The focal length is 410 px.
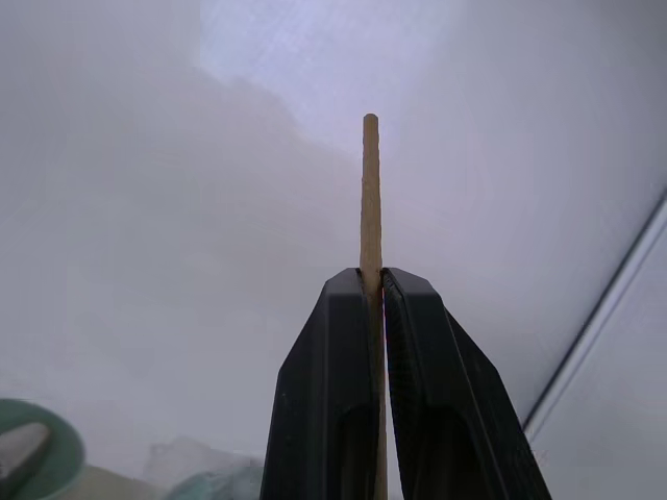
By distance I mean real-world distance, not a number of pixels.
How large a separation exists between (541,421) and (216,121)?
0.77 meters

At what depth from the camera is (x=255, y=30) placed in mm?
467

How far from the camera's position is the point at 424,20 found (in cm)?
51.5

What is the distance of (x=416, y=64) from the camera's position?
530 mm

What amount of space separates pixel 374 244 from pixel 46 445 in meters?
0.49

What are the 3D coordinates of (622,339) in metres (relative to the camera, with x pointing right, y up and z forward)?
(0.542, -0.161, 0.760)

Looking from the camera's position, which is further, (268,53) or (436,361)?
(268,53)

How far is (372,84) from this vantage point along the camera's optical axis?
0.52 m

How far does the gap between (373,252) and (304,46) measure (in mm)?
459

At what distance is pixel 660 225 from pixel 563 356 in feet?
0.95

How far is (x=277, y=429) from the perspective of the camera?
0.199 ft

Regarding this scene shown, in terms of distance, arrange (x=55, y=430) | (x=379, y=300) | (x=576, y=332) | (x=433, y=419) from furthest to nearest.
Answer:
1. (x=576, y=332)
2. (x=55, y=430)
3. (x=379, y=300)
4. (x=433, y=419)

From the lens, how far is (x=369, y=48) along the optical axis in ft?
1.66

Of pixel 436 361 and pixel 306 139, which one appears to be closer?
pixel 436 361

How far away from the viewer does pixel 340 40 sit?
0.49 m

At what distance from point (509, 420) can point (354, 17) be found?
0.53m

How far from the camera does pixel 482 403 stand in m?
0.06

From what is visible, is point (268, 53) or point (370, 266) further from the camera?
point (268, 53)

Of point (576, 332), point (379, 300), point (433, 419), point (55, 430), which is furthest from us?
point (576, 332)

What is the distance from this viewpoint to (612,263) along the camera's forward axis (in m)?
0.74

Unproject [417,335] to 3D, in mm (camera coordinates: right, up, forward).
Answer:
(14, -14, 69)

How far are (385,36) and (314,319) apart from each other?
52.2cm

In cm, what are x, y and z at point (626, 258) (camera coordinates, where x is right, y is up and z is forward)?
(54.0, -1.1, 74.7)
